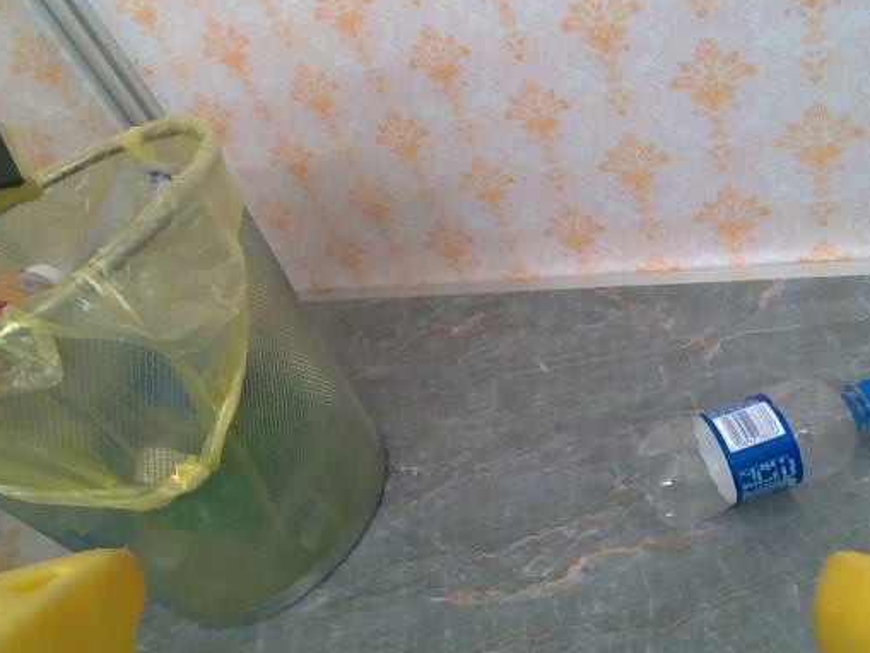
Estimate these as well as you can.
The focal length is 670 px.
**After a top-bottom mirror of this image, would the translucent yellow bag near [98, 394] sit in the left or right half?**
Left

**Does the bin near [158, 407] appear somewhere other than right of the photo's centre?**
Yes

